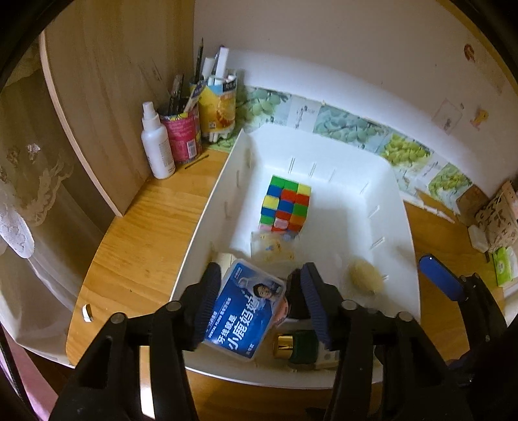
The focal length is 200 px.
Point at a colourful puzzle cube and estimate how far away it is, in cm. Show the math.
Pixel: (287, 199)
Edge pixels: (263, 202), (307, 210)
Apparent size = sqrt((307 - 263)^2 + (210 - 202)^2) = 45 px
True size ≈ 5.4 cm
Distance = focal length * true size / apparent size = 200 * 5.4 / 45 = 24.0 cm
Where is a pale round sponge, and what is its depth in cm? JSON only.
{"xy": [364, 274], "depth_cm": 22.3}
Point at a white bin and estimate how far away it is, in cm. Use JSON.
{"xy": [356, 215], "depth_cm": 30.9}
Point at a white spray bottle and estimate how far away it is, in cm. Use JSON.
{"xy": [155, 141], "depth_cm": 24.5}
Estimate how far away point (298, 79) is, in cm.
30.3
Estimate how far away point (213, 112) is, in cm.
30.5
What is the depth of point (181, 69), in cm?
26.0
